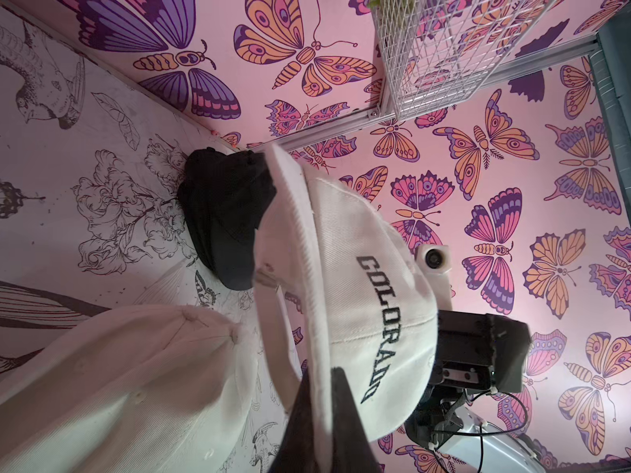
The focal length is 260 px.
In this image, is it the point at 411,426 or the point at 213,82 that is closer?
the point at 411,426

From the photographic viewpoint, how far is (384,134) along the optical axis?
2.431 feet

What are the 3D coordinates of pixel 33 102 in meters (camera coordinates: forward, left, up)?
(0.239, 0.245, 0.110)

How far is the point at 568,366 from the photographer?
0.678m

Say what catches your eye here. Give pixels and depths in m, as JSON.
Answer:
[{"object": "black cap", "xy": [221, 212], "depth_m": 0.396}]

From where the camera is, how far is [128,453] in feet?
0.510

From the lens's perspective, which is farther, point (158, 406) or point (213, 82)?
point (213, 82)

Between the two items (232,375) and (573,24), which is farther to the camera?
(573,24)

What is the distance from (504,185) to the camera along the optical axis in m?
0.693

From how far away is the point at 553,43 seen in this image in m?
0.630

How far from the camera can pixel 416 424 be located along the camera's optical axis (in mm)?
339

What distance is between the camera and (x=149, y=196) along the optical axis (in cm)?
34.7

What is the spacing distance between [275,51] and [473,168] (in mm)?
578

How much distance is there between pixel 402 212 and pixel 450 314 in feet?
1.623

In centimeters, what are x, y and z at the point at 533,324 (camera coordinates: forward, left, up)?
(69.0, -58.6, -22.0)

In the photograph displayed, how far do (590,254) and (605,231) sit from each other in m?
0.064

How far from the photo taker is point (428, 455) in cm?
74.4

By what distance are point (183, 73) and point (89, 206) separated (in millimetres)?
257
